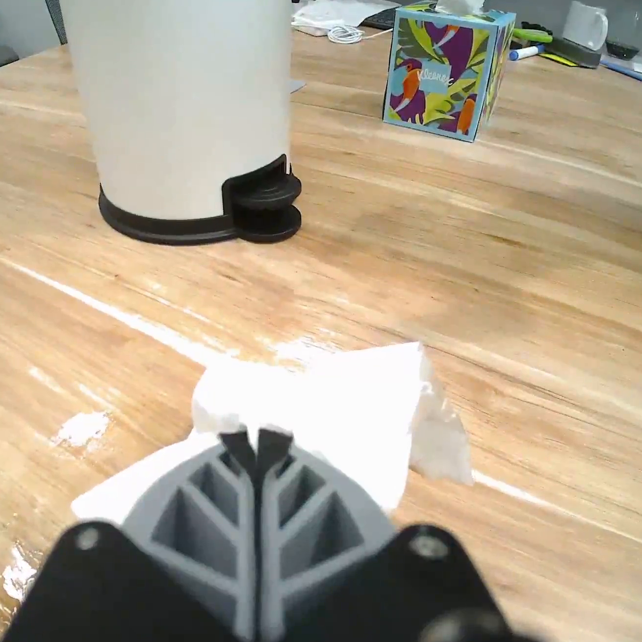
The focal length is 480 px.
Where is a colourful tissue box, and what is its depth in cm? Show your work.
Pixel: (446, 72)
Edge pixels: (434, 134), (455, 14)
Span in pixels = √((455 − 434)² + (134 − 14)²) = 122 px
Physical span ≈ 13.0 cm
Distance = focal length × physical span / span in pixels = 480 × 13.0 / 122 = 51.1 cm
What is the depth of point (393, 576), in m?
0.066
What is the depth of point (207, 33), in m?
0.287
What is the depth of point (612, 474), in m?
0.226
